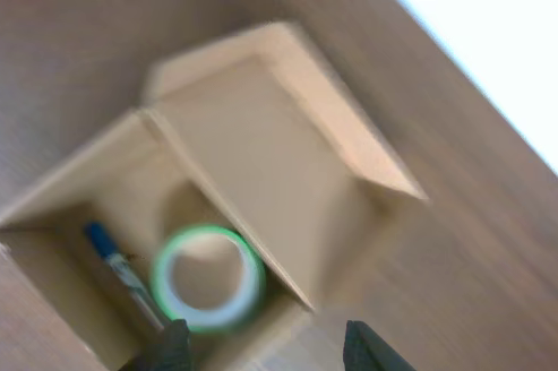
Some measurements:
Query: If the big tape roll @ <208, 273> slid a bit leftward in the camera's view, would the room between it and the gripper become smaller or larger?
a: smaller b: larger
Result: b
Query: If a tracker's offset is estimated x minus true x (rightward positive), and it put the estimate on the blue marker @ <95, 232> when the truth was the big tape roll @ <208, 273>, is the offset negative or positive?
a: positive b: negative
Result: b
